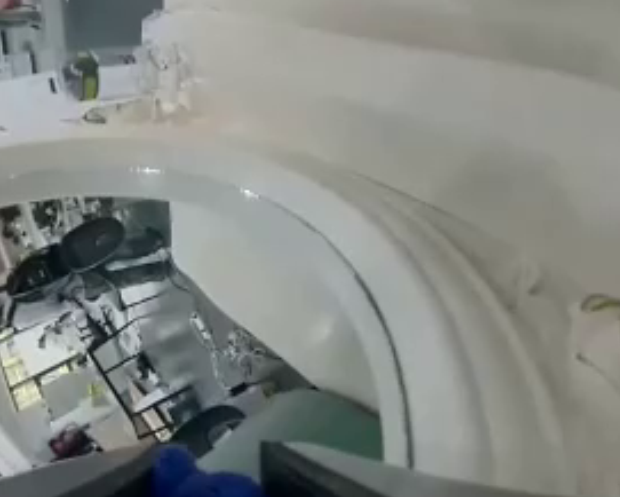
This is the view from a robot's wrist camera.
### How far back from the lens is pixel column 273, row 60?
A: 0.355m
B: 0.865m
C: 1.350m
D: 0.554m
A

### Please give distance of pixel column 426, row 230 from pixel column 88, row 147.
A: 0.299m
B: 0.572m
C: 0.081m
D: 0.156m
A

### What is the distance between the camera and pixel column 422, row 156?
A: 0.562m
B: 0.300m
B

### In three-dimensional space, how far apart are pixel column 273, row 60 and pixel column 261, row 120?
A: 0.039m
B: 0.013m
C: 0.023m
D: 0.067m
D

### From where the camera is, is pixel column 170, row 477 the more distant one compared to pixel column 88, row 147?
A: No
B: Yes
A

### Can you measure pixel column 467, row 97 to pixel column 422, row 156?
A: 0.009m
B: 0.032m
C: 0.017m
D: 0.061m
D

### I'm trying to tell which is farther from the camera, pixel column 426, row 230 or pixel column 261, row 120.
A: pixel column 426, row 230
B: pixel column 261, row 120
B

